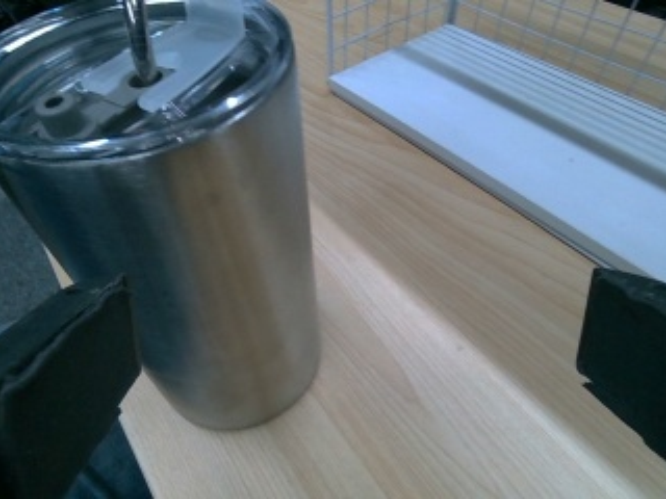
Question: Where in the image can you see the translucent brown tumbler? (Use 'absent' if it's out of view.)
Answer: absent

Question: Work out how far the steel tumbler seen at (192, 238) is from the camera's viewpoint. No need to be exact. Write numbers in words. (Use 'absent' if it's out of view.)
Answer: One hundred twenty-two millimetres

